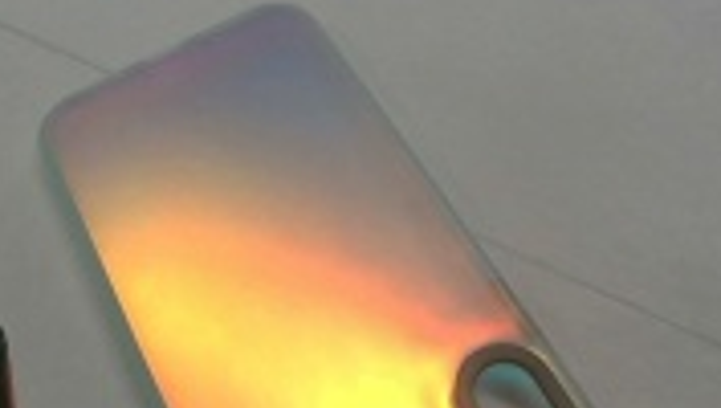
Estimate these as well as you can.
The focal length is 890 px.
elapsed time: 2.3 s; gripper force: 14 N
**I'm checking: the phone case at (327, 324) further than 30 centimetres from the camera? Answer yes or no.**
No.

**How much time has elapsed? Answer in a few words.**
2.3 s

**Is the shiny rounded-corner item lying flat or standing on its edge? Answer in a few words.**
Lying flat

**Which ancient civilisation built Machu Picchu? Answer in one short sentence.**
The Inca built Machu Picchu.

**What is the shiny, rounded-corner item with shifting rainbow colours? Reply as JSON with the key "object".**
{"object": "phone or phone case"}

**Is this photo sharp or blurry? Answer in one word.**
Blurry

